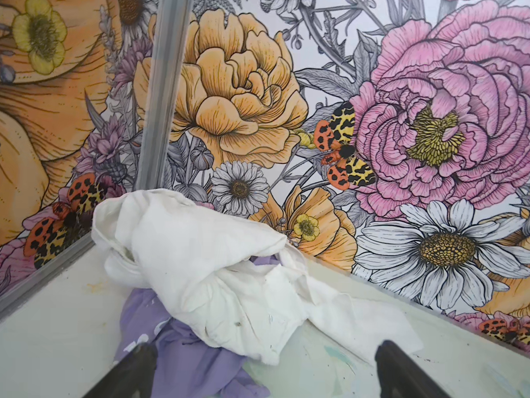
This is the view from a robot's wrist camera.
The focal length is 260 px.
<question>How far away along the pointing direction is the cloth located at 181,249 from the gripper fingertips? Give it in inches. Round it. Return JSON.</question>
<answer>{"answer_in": 6}</answer>
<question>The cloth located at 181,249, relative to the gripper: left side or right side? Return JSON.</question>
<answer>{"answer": "left"}</answer>
